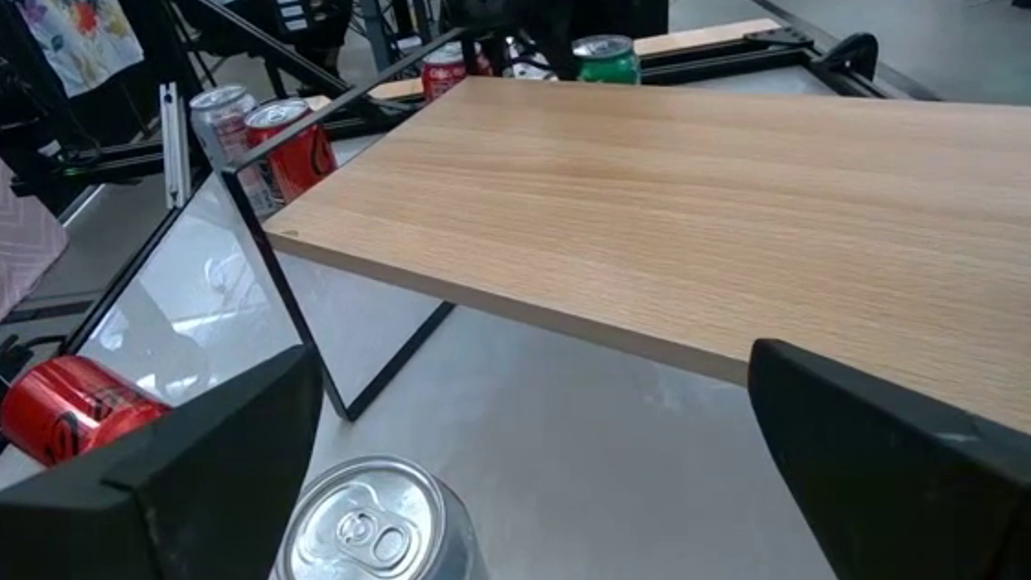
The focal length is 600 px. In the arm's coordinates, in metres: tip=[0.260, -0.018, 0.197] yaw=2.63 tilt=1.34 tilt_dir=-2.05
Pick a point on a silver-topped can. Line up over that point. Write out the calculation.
Silver-topped can: pixel (365, 534)
Spot straight below the gripper: (566, 554)
Error right in the image ~ -0.059 m
Error up in the image ~ 0.025 m
Image right, in the arm's axes = (cos(yaw), sin(yaw)) = (cos(2.63), sin(2.63)) = (-0.872, 0.490)
Image up, in the arm's axes = (-sin(yaw), cos(yaw)) = (-0.490, -0.872)
Move = error right * image right + error up * image up = -0.059 * (-0.872, 0.490) + 0.025 * (-0.490, -0.872) = (0.039, -0.051) m
Target = tip + move = (0.260, -0.018) + (0.039, -0.051) = (0.299, -0.069) m
Distance to move = sqrt(0.039**2 + (-0.051)**2) = 0.064 m
Lined up before the move (within 0.02 m)? 0.064 >= 0.02, so no
